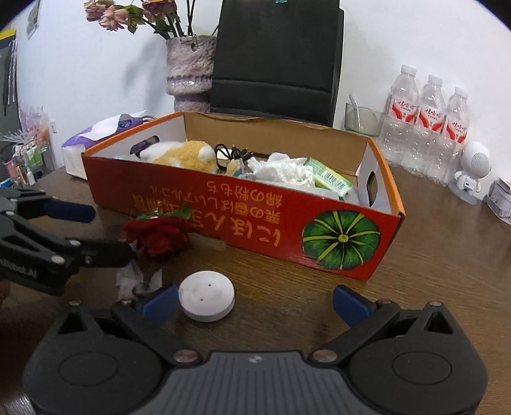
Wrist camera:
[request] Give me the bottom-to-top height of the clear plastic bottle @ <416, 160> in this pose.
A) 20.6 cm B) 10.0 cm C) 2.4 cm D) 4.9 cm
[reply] A
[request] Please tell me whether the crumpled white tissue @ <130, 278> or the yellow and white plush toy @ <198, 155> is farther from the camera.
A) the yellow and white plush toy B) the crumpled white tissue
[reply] A
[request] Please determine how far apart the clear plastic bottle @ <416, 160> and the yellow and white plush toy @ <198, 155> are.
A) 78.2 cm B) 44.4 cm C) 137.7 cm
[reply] B
